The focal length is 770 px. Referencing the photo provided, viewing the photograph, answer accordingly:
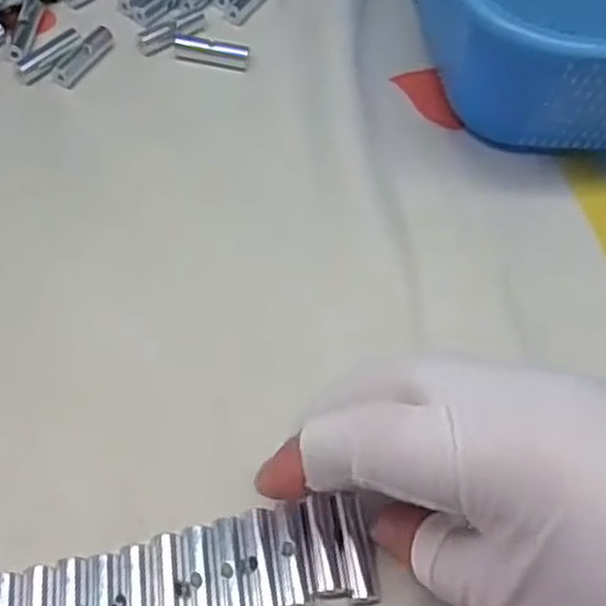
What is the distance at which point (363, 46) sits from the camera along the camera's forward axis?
0.376 metres

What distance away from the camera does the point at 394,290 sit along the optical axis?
30.1 cm

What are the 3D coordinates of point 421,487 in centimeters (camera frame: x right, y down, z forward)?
(2.9, 4.6, 19.3)

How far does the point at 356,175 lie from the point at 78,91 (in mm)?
135

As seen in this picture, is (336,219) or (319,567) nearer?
(319,567)

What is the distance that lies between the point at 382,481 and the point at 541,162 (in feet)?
0.684

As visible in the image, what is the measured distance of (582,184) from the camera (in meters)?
0.348

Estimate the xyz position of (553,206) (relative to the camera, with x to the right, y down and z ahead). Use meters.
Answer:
(0.105, -0.040, 0.339)

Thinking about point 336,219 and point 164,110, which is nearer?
point 336,219

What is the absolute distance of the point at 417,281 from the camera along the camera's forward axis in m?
0.305

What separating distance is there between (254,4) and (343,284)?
0.167m

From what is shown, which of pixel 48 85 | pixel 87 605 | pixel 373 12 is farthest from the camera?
pixel 373 12

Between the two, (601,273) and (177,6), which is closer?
(601,273)

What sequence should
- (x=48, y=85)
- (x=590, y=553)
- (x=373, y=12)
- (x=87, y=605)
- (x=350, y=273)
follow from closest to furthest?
(x=590, y=553) → (x=87, y=605) → (x=350, y=273) → (x=48, y=85) → (x=373, y=12)

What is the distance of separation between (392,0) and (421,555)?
11.28 inches

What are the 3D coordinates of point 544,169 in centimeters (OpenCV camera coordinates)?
(10.4, -5.8, 35.0)

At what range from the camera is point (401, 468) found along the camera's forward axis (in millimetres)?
194

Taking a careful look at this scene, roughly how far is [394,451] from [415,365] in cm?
2.9

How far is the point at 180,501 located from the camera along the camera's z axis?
0.255m

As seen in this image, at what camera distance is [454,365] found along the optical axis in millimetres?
217

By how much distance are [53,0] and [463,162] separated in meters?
0.211

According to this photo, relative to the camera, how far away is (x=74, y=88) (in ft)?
1.158

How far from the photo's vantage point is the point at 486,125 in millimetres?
350
